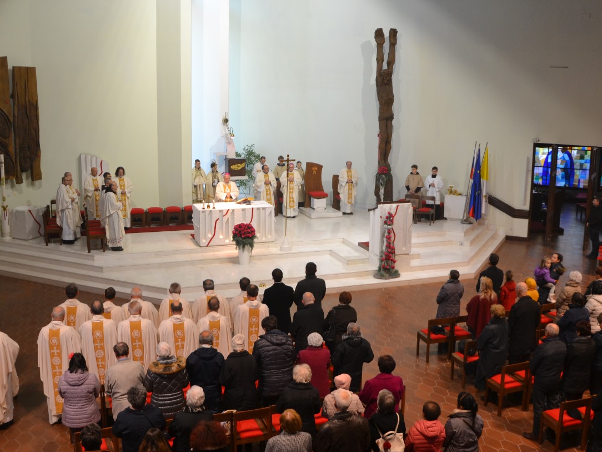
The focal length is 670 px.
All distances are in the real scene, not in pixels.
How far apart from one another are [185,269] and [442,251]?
214 inches

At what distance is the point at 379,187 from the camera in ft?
56.4

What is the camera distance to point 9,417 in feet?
24.4

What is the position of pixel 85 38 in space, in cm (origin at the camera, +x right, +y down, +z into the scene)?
(-484, -421, 1525)

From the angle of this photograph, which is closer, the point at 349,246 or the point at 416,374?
the point at 416,374

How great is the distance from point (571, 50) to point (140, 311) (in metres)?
12.2

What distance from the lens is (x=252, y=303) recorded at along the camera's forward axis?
813 cm

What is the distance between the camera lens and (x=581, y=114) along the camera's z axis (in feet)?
50.3

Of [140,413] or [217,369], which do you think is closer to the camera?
[140,413]

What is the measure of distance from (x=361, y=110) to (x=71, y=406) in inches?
515

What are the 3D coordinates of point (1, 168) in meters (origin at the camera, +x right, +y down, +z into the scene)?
(-6.09, -1.18, 13.94)

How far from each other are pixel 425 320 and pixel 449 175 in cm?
766

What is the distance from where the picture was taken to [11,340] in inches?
289

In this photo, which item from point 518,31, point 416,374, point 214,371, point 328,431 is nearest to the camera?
point 328,431

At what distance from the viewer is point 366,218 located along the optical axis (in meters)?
16.8

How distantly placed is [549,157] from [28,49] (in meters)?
12.2

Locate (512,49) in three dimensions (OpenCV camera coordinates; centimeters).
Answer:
(518, -433, 1607)

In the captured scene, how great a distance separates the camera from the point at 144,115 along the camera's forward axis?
16.3 metres

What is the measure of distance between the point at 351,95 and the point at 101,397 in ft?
41.7

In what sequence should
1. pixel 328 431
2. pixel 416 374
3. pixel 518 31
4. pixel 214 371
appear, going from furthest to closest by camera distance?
pixel 518 31
pixel 416 374
pixel 214 371
pixel 328 431

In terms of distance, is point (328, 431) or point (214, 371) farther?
point (214, 371)

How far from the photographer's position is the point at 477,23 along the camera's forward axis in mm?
16465

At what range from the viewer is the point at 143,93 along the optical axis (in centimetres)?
1621
